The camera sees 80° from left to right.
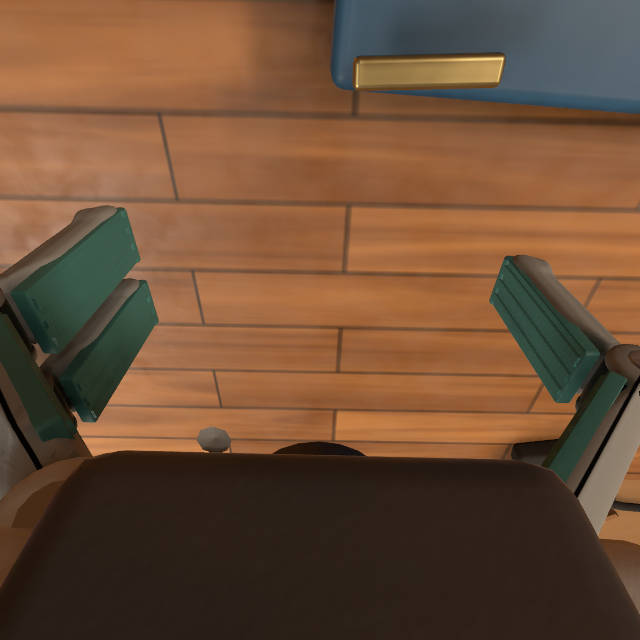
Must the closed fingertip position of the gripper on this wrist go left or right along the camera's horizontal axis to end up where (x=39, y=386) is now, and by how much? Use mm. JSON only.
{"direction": "left", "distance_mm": 44}

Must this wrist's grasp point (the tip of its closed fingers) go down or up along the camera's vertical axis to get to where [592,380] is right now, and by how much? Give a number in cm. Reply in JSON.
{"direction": "down", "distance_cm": 3.1}

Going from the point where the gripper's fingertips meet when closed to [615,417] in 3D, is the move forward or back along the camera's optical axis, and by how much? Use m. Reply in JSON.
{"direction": "back", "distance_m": 0.058}

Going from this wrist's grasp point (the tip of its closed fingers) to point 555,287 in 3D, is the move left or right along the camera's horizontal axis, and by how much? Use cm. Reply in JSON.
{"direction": "right", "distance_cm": 6.7}

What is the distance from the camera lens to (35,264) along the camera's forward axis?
0.289 feet

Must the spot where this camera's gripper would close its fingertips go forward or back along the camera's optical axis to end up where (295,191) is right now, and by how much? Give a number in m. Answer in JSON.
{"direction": "forward", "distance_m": 0.154}

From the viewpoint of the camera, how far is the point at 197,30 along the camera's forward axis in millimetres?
227

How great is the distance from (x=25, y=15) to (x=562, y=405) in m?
0.56

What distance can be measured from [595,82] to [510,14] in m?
0.06

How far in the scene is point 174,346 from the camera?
1.249 feet

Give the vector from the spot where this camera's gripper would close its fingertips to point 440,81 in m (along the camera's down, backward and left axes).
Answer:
(-0.096, -0.047, -0.056)

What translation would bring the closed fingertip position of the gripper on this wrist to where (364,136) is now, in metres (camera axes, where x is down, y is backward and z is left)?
(-0.110, -0.130, -0.030)

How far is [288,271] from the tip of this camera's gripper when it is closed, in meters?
0.20

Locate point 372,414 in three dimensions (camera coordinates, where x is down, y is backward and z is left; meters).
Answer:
(0.109, -0.442, -0.061)

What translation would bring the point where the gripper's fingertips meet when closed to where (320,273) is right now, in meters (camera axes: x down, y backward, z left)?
(-0.024, -0.196, 0.000)

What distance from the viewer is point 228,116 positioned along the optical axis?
0.837 feet

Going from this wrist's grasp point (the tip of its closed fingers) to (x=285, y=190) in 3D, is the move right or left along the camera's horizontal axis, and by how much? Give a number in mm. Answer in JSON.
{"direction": "left", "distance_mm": 26}

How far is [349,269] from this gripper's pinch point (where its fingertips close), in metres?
0.20

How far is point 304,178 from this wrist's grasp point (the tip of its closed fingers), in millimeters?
172

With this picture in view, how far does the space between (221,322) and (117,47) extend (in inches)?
8.42
